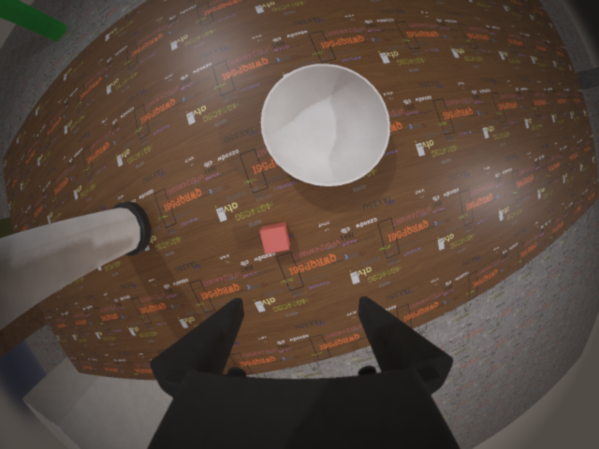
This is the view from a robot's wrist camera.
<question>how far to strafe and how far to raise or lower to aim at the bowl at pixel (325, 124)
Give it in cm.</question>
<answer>3.4 cm right, 14.4 cm up</answer>
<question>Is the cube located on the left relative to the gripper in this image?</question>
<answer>Yep</answer>
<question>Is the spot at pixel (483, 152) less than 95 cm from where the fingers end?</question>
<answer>Yep</answer>
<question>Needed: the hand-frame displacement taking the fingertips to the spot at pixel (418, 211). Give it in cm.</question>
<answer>17.9 cm right, 2.6 cm up, 21.2 cm forward</answer>
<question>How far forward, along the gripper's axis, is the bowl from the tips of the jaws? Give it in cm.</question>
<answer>20.8 cm</answer>
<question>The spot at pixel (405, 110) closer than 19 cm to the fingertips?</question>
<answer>Nope</answer>
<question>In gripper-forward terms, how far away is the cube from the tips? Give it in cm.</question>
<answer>18.1 cm</answer>
